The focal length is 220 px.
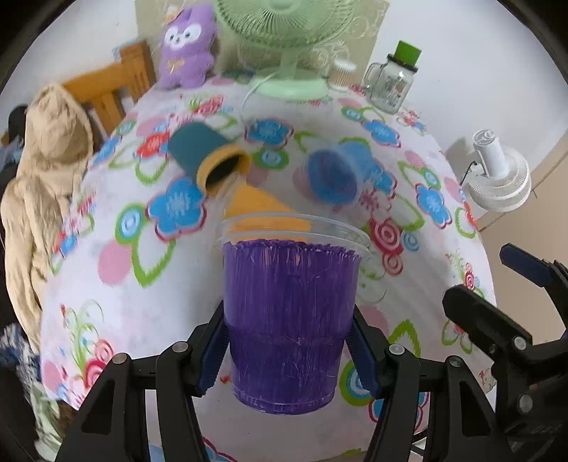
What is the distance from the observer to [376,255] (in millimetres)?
237

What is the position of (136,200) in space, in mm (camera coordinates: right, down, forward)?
(-195, -61, 232)

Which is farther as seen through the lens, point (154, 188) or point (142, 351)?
point (154, 188)

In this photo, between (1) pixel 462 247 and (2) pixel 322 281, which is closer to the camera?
(2) pixel 322 281

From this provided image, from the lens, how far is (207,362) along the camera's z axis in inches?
2.77

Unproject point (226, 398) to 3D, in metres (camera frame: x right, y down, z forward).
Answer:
(-0.055, 0.139, 0.160)

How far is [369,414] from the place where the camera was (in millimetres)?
163

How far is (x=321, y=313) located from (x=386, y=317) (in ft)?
0.559

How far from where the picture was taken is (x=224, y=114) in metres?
0.317

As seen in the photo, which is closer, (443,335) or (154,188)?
(443,335)

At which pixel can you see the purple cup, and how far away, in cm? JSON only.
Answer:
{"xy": [289, 319], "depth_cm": 7.4}

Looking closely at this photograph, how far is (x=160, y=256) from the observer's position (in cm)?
20.8

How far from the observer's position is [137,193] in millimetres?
236

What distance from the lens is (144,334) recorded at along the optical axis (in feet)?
0.566

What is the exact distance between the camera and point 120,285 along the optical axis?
18.7 centimetres

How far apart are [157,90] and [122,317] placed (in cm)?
50.9

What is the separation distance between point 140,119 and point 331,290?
46.6 centimetres

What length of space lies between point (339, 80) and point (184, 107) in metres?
0.345
